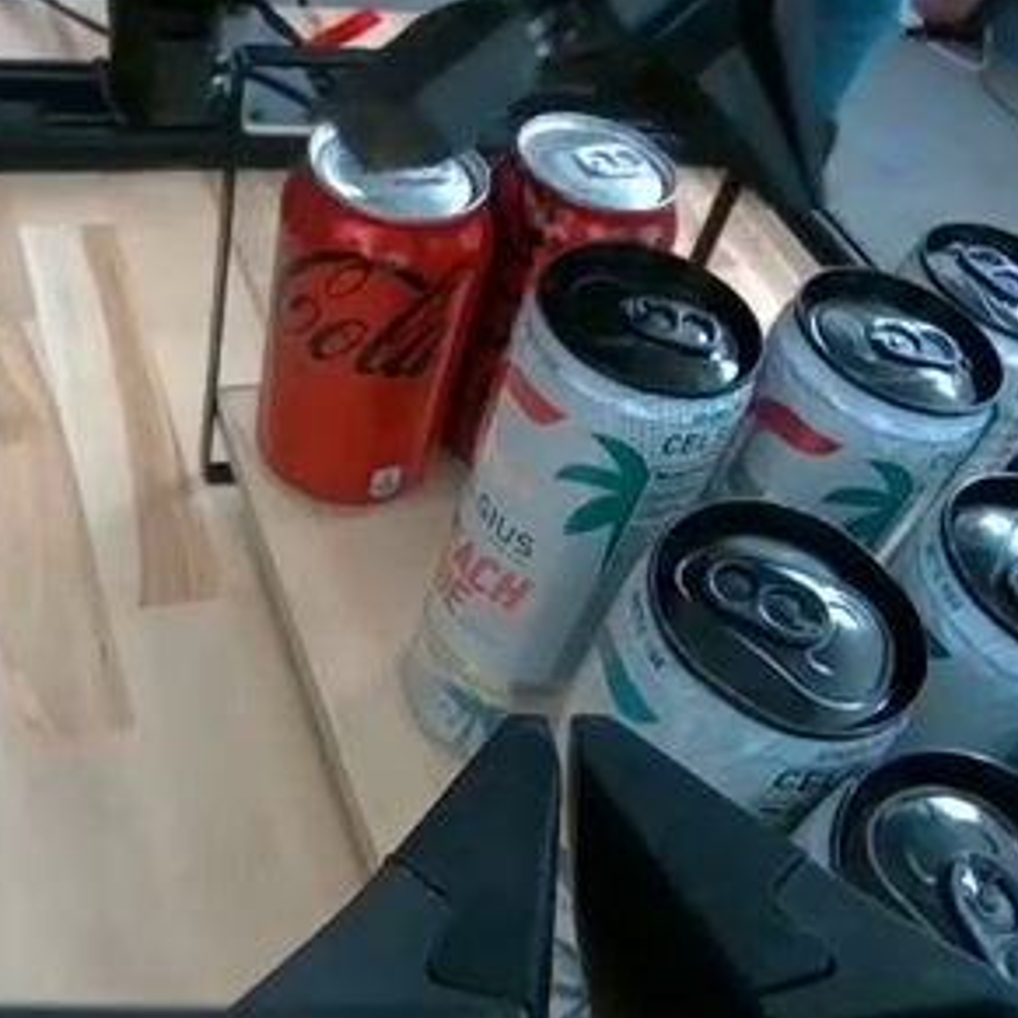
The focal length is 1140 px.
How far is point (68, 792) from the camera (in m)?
0.367
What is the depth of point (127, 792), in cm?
37.2
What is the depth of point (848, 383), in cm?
26.6
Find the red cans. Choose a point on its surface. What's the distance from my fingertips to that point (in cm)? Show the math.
Where the fingertips would meet: pixel (577, 778), depth ~ 10.9 cm
Red cans: pixel (376, 309), depth ~ 33.3 cm
Forward = object depth - fingertip depth = 33.3 - 10.9 = 22.4 cm
Right of the fingertips ~ -3.7 cm
Down from the fingertips ~ -9.9 cm
Straight-line distance = sqrt(forward**2 + right**2 + down**2) = sqrt(22.4**2 + (-3.7)**2 + (-9.9)**2) = 24.8 cm
